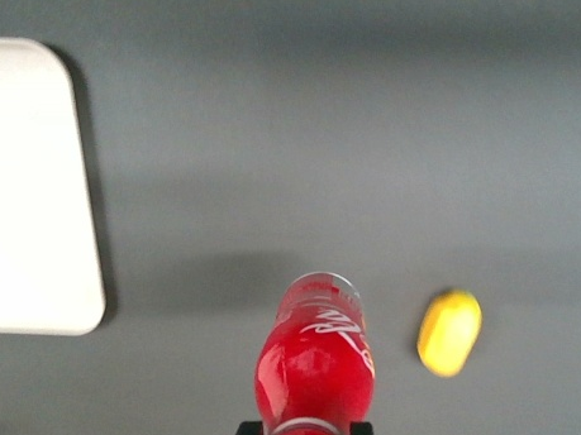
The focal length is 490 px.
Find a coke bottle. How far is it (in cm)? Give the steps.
Position in the image: (314, 379)
Edge pixels: (257, 404), (368, 404)
Span in the image = 368 − 257 = 111 px
Physical span ≈ 4.3 cm
Distance = focal length × physical span ÷ span in the image = 490 × 4.3 ÷ 111 = 19.0 cm
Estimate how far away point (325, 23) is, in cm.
39.2
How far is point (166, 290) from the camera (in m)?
0.478
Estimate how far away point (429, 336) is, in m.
0.455
